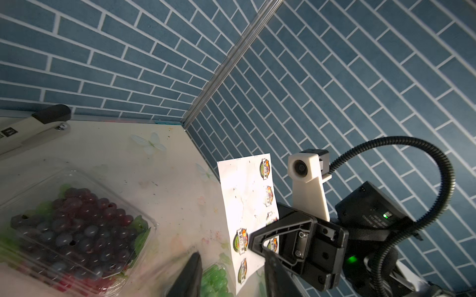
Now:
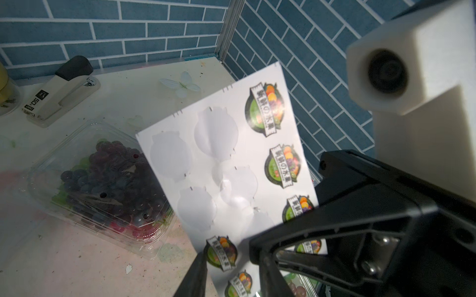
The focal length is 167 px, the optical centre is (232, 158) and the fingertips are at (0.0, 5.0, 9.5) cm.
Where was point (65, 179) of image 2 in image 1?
[18, 224]
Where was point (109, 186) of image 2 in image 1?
[74, 235]
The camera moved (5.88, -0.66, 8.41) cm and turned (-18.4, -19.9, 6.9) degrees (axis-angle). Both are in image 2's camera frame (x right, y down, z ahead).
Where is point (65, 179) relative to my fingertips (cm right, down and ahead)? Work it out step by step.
Same point in image 1: (18, 224)
Lens distortion: small
With the camera's turn undone = (18, 224) rotated by (18.4, 19.9, -6.9) degrees = (139, 172)
Shift in x = 139 - 65 = 74 px
Pixels from centre = 139 - 232 = -93 px
Depth = (focal length × move right - pixels from centre × move ahead) / shift = (167 × 5.88 - (-93) × 8.41) / 74 = (981.96 - (-782.13)) / 74 = 1764.09 / 74 = 23.8 cm
Right of the camera ≈ -23.9 cm
Down from the camera ≈ 2.7 cm
From the fingertips = (right, down, depth) - fingertips = (-23.9, 2.7, 23.8) - (0.0, 5.0, 9.5) = (-23.9, -2.3, 14.3) cm
Between the fingers? no
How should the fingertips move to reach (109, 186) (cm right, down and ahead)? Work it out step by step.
Same point in image 1: (74, 235)
Lens distortion: small
With the camera's turn undone = (74, 235) rotated by (18.4, 19.9, -6.9) degrees = (172, 178)
Shift in x = 172 - 109 = 63 px
Pixels from centre = 172 - 232 = -60 px
Depth = (focal length × move right - pixels from centre × move ahead) / shift = (167 × 5.88 - (-60) × 8.41) / 63 = (981.96 - (-504.6)) / 63 = 1486.56 / 63 = 23.6 cm
Right of the camera ≈ -17.4 cm
Down from the camera ≈ 3.7 cm
From the fingertips = (right, down, depth) - fingertips = (-17.4, 3.7, 23.6) - (0.0, 5.0, 9.5) = (-17.4, -1.3, 14.1) cm
Between the fingers? no
